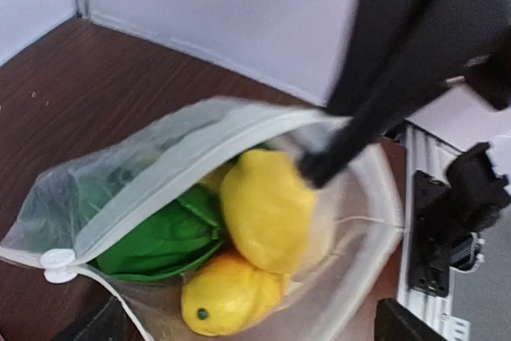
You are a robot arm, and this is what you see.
How far apart sideways are the gripper tips and the yellow lemon at (230,294), and in what direction? A rough figure will do.
=> left: 1 cm
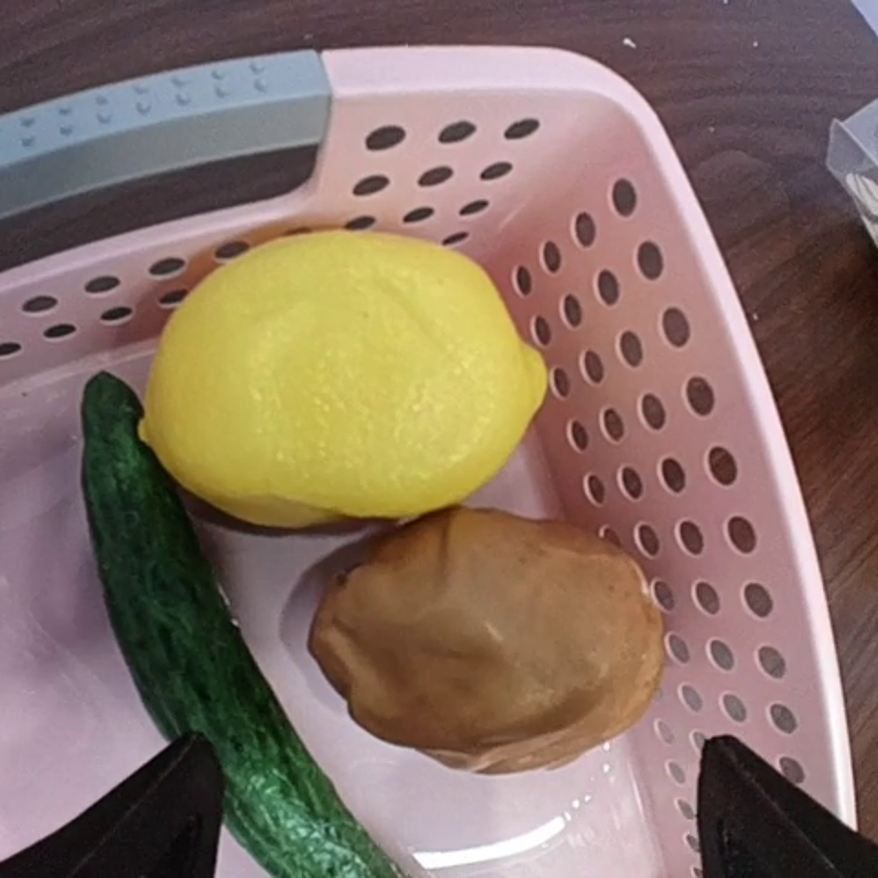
How far apart sideways are the gripper tips and the cucumber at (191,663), and in what direction? A rough figure will do.
=> left: 6 cm
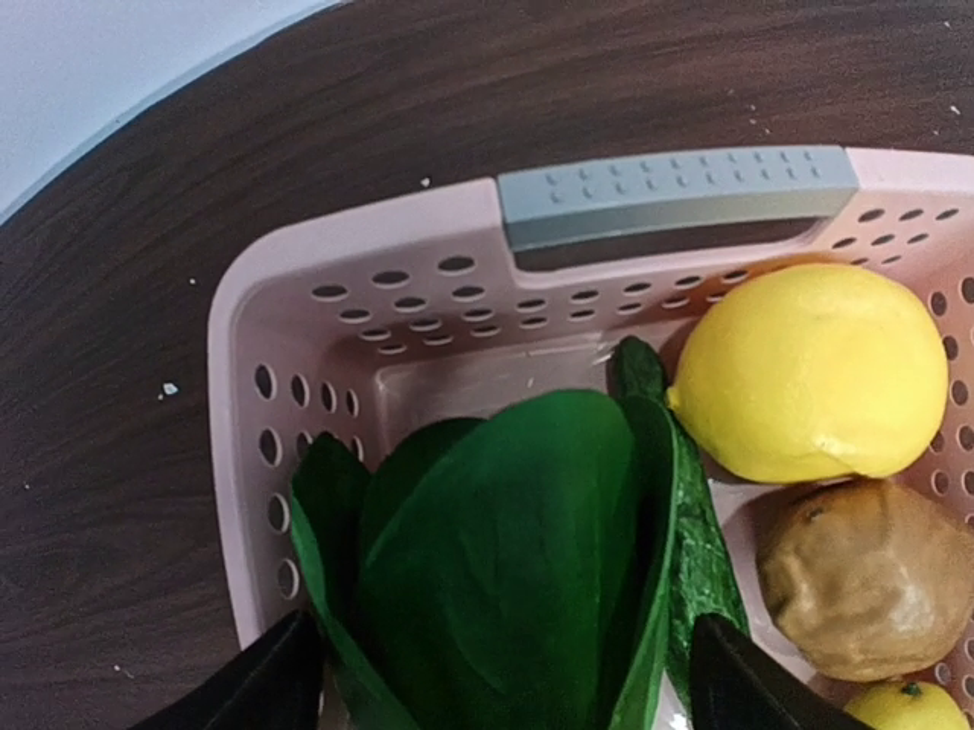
How far apart sideways are the gripper tips and the yellow fruit at (813,373), and in what direction? A rough figure will do.
=> right: 7 cm
